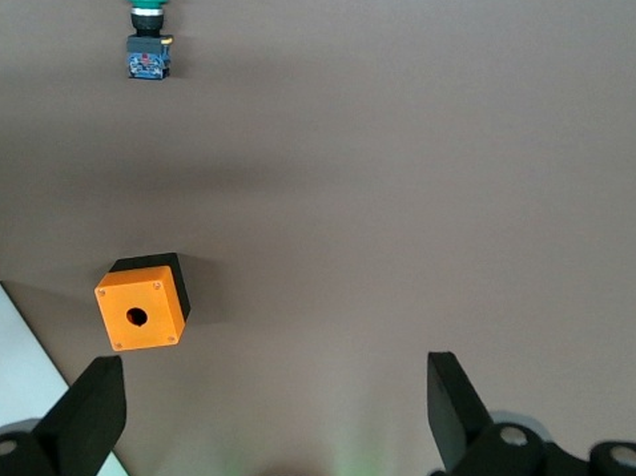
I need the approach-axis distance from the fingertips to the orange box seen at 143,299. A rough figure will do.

around 358 mm

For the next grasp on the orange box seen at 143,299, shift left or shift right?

left

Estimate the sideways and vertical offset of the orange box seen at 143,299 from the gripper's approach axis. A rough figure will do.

left: 159 mm, down: 112 mm

